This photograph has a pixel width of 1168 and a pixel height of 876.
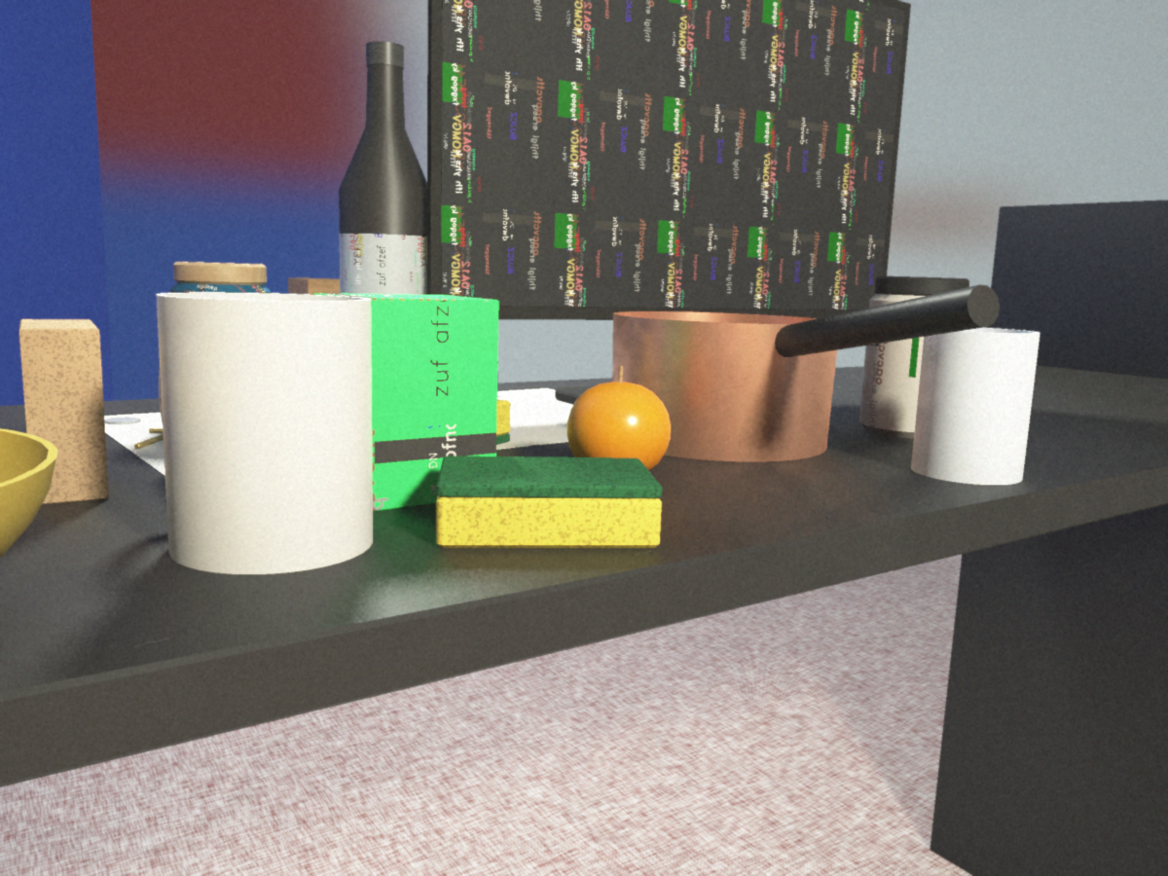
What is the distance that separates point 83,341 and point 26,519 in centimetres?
18.8

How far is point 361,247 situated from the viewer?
745 mm

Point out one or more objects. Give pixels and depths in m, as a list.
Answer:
- box [66,404]: 0.470 m
- monitor [662,155]: 0.848 m

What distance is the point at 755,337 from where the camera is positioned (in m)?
0.622

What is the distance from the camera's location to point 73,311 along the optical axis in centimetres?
511.1

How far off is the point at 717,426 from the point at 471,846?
1358 mm

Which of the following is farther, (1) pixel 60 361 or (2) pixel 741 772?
(2) pixel 741 772

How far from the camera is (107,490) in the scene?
19.14 inches

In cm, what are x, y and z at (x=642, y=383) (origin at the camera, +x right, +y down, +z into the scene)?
(4.2, -3.9, 65.8)

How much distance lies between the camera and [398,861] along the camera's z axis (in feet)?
5.461

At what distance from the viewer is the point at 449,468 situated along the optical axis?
17.68 inches

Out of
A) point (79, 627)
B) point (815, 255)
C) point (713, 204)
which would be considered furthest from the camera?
point (815, 255)

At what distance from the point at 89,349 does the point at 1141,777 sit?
5.137 ft

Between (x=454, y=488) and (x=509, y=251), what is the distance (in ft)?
1.352

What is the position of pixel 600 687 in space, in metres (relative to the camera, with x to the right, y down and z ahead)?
(0.041, 0.645, 2.390)

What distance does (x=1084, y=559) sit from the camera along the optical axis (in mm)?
1468

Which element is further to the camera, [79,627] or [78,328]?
[78,328]

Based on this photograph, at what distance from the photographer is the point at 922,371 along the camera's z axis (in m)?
0.619
